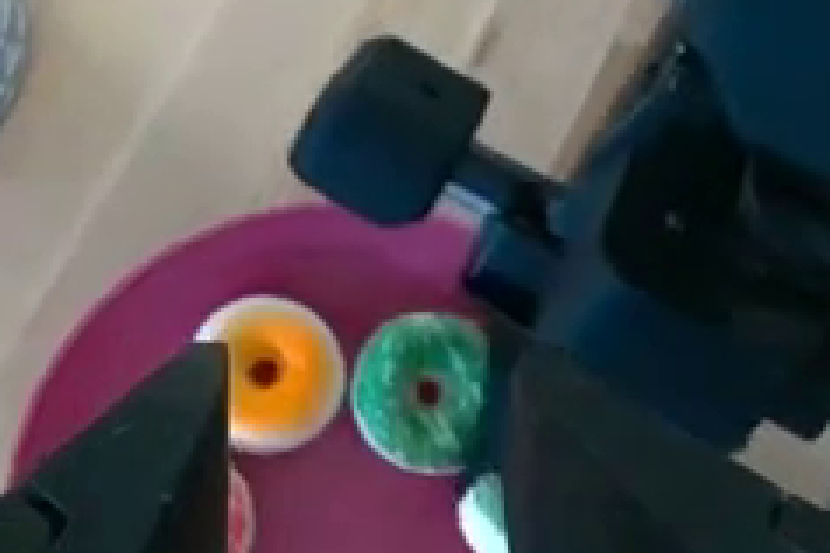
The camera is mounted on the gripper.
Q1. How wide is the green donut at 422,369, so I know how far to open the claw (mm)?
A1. 39 millimetres

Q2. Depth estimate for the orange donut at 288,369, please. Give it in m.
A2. 0.359 metres

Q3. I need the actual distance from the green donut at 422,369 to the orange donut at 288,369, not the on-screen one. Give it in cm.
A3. 4.2 centimetres

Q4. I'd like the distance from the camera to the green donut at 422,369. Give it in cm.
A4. 35.5 centimetres

